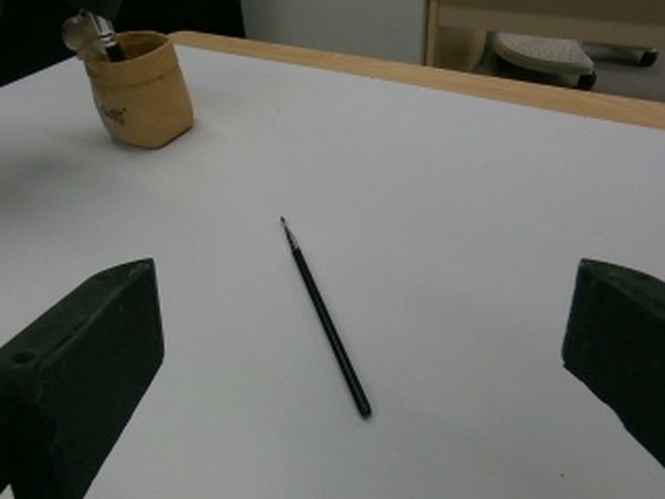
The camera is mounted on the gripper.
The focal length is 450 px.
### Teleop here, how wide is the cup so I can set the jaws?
Around 75 millimetres across.

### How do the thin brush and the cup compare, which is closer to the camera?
the thin brush

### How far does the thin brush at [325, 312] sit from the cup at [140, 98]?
Estimated: 250 millimetres.

